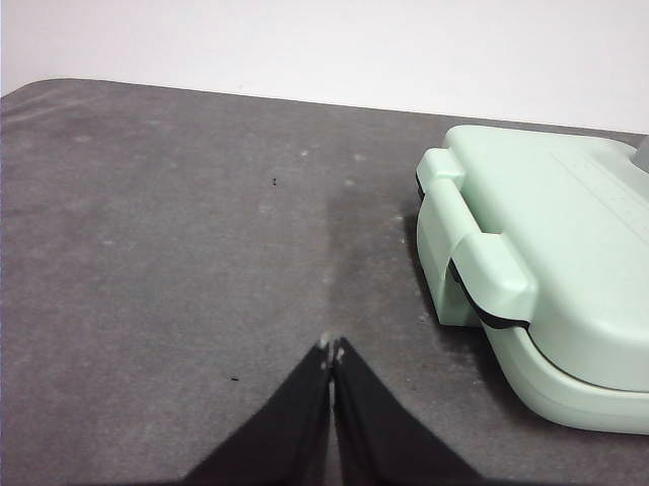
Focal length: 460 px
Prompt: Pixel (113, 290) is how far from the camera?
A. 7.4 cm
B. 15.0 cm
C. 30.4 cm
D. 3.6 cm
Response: C

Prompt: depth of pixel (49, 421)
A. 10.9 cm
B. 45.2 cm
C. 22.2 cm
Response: C

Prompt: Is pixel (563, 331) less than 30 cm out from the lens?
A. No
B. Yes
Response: B

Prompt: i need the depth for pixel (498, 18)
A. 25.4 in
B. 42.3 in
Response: A

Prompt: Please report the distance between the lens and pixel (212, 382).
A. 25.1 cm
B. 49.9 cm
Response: A

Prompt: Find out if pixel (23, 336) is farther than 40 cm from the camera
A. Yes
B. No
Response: B

